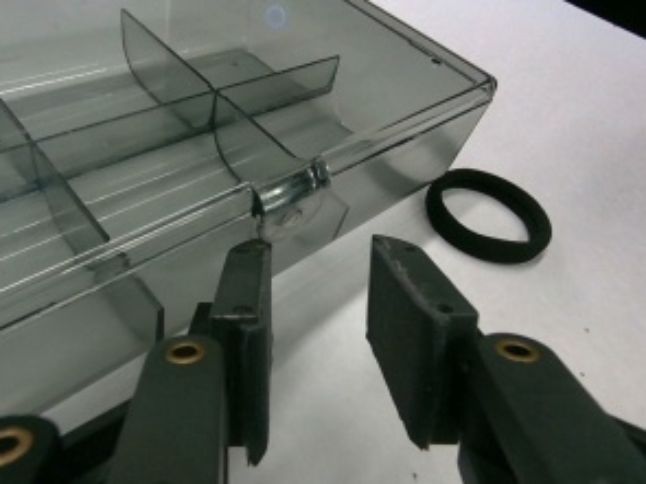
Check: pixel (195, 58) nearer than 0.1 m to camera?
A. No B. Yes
A
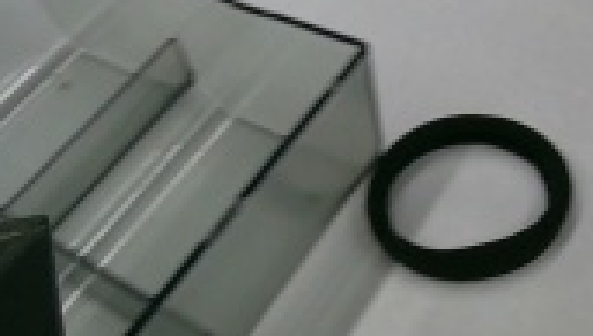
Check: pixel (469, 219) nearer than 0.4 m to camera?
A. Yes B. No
A
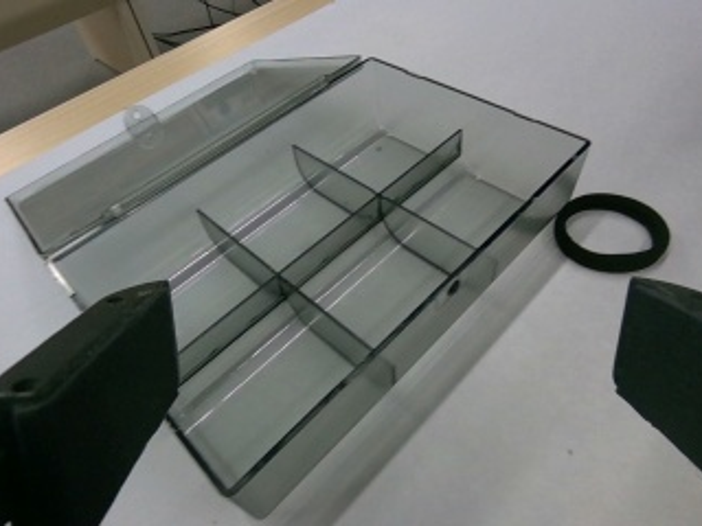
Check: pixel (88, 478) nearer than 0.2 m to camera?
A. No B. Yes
B
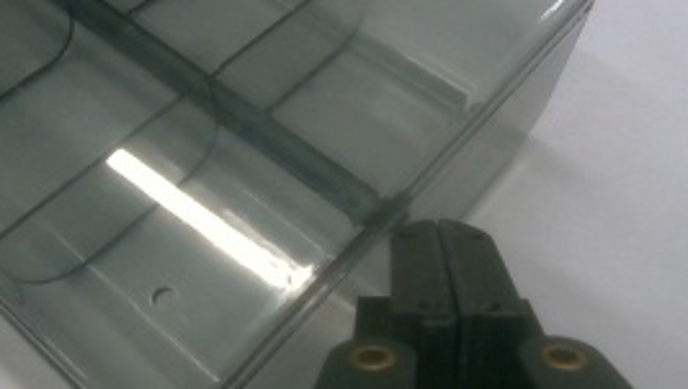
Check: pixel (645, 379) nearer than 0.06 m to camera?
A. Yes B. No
B
